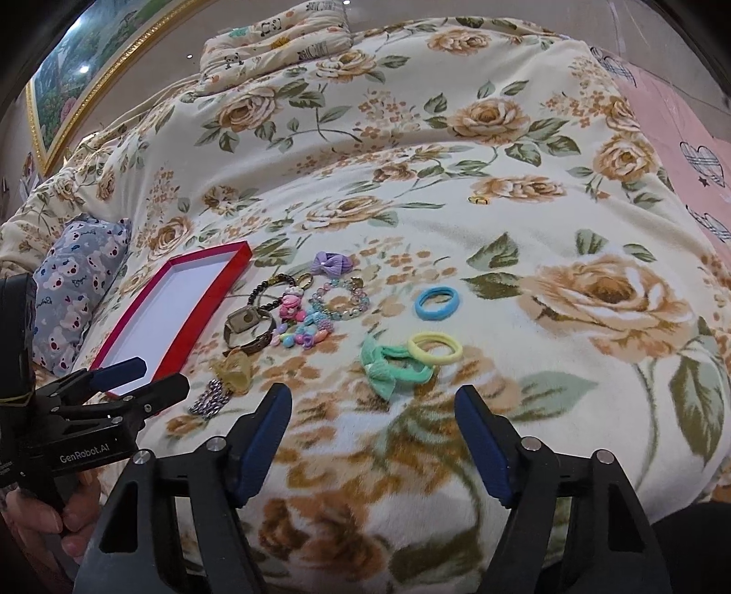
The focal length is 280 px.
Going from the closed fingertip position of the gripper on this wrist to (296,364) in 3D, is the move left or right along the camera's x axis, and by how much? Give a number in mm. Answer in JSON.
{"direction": "left", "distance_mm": 58}

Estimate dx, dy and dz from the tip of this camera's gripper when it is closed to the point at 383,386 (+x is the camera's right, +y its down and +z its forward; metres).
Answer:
(0.007, 0.007, 0.036)

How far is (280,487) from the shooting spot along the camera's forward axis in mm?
141

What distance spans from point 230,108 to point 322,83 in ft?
0.777

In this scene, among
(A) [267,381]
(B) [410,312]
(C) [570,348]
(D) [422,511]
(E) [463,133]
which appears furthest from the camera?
(E) [463,133]

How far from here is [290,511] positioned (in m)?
0.131

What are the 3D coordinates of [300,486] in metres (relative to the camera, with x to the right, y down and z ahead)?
(-0.041, 0.102, 0.140)

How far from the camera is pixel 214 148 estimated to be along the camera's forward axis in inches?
21.35

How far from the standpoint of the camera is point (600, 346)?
0.146 m

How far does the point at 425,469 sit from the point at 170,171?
2.798 feet

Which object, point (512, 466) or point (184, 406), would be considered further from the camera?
point (184, 406)

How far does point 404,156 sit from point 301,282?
393mm

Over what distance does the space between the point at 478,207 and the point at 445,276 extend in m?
0.153

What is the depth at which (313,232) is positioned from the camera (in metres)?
0.401

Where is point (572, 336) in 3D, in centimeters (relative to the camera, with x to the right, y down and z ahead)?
(14.2, 1.7, 16.0)

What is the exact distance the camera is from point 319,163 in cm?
58.1

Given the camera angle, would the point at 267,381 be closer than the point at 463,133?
Yes

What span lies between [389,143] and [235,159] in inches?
14.80

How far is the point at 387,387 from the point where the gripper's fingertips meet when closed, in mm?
37

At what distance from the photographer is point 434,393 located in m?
0.163

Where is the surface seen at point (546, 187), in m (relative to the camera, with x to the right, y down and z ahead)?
(0.273, -0.195, 0.341)

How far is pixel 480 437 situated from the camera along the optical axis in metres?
0.083

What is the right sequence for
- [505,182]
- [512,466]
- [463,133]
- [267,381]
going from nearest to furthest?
[512,466] → [267,381] → [505,182] → [463,133]

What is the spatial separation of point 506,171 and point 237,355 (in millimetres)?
502

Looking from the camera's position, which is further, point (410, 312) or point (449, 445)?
point (410, 312)

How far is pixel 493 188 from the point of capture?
36.9 centimetres

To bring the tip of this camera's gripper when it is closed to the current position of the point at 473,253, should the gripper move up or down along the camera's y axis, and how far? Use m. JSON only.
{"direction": "up", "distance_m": 0.098}
